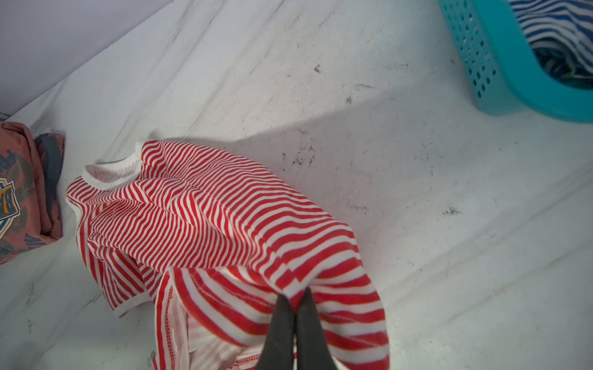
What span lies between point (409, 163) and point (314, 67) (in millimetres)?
151

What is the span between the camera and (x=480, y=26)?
11.4cm

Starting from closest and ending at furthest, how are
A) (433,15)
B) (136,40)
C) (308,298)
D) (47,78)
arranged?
(308,298) < (433,15) < (136,40) < (47,78)

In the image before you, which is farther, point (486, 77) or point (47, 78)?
point (47, 78)

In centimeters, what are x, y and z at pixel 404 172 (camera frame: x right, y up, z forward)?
(11.2, 0.6, 20.9)

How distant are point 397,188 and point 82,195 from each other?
1.468 feet

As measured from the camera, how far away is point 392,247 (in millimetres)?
205

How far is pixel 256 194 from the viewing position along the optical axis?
159mm

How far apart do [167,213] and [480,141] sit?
336 mm

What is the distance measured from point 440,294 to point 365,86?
20.6cm

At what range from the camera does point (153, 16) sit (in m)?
0.371

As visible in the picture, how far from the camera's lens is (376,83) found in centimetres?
22.7

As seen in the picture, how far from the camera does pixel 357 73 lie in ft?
0.772

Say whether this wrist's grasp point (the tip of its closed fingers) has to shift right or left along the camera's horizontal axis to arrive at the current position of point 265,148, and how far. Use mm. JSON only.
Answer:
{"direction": "left", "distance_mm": 34}

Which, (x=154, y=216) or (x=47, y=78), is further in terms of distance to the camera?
(x=47, y=78)

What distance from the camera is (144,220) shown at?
0.266m

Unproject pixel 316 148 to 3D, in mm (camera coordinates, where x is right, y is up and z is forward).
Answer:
(27, 34, 243)

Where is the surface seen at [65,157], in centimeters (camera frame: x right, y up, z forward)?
(-46.0, 4.1, 42.0)

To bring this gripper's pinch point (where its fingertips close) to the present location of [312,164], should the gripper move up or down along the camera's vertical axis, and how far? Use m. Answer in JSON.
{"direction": "up", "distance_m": 0.066}

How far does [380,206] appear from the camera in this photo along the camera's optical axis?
0.213 m

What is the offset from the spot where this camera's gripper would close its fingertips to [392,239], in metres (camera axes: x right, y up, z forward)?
(0.099, -0.006, 0.112)

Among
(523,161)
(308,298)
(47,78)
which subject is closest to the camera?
(308,298)

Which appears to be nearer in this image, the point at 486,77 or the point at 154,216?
the point at 486,77

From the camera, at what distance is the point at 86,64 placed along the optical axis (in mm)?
432

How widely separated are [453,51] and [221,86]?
0.912 feet

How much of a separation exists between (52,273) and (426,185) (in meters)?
0.638

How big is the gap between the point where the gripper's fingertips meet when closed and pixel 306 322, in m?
0.025
